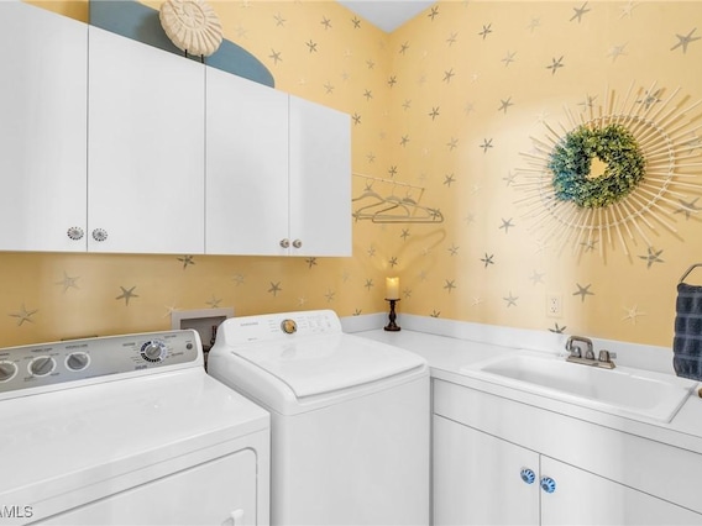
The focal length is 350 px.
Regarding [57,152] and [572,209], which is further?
[572,209]

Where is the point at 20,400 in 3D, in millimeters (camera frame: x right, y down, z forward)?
(-986, 410, 1028)

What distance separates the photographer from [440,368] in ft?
4.86

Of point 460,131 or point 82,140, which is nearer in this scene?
point 82,140

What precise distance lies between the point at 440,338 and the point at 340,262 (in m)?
0.75

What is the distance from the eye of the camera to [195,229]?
1.28 m

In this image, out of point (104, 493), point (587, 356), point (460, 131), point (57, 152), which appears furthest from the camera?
point (460, 131)

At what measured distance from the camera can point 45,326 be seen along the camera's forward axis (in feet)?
4.15

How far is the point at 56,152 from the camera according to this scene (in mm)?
1017

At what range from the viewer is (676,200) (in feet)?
4.60

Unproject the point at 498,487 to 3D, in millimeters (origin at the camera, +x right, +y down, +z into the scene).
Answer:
(541, 823, 1311)

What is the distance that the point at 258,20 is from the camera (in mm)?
1856

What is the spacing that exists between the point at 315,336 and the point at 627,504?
1222 millimetres

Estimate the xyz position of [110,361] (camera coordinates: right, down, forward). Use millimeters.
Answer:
(-836, 341, 1207)

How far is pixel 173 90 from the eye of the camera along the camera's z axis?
123 centimetres

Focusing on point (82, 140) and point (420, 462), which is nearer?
point (82, 140)

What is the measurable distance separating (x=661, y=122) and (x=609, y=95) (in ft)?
0.78

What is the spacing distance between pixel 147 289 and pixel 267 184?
0.68 m

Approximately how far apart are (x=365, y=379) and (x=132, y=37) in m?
1.52

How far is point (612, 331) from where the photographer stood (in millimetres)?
1546

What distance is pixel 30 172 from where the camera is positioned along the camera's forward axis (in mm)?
982

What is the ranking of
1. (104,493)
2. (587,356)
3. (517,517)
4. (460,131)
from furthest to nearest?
(460,131)
(587,356)
(517,517)
(104,493)

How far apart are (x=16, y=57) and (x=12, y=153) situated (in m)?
0.27
